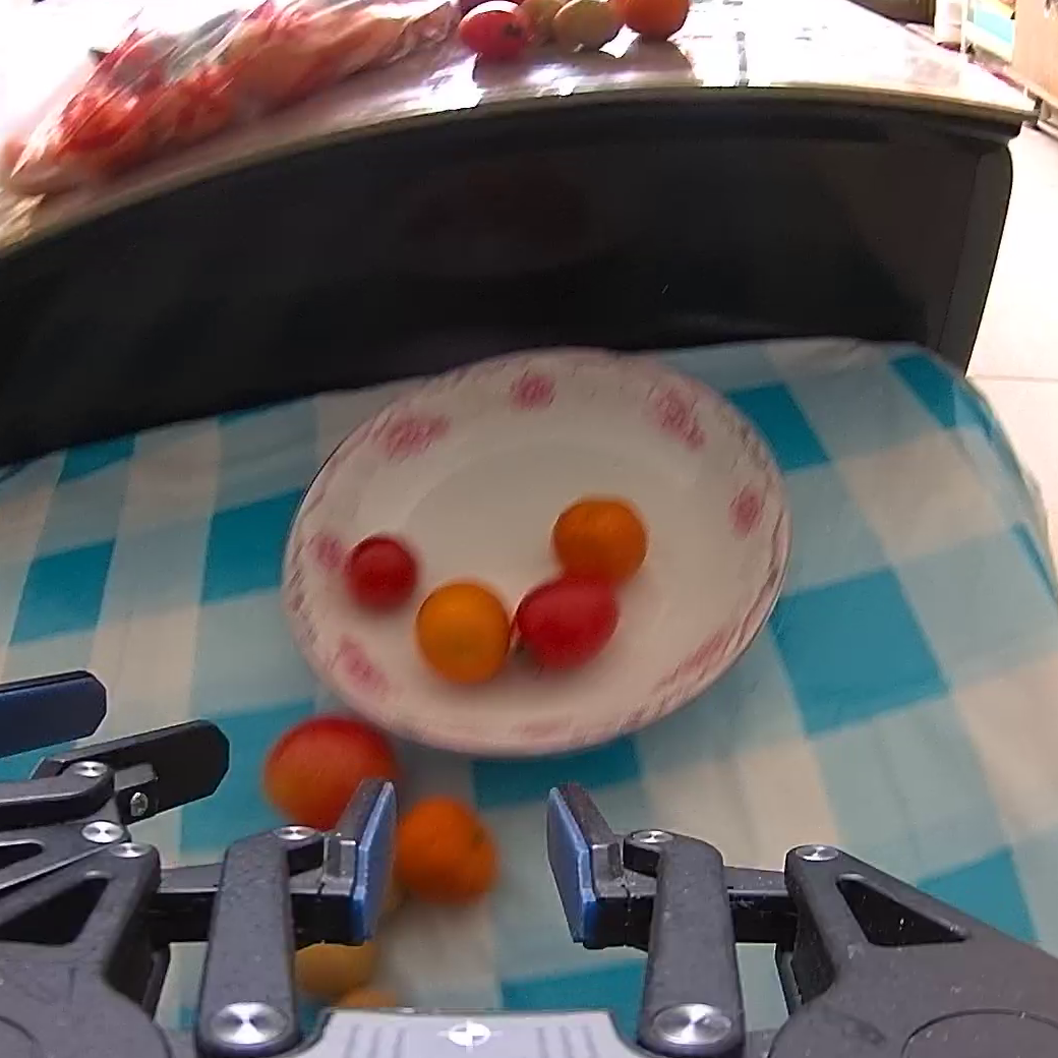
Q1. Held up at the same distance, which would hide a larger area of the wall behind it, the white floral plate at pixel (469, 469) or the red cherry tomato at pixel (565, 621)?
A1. the white floral plate

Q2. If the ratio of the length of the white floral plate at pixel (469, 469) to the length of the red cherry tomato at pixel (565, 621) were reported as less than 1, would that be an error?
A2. yes

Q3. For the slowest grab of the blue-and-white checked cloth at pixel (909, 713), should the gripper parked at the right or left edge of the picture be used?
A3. left

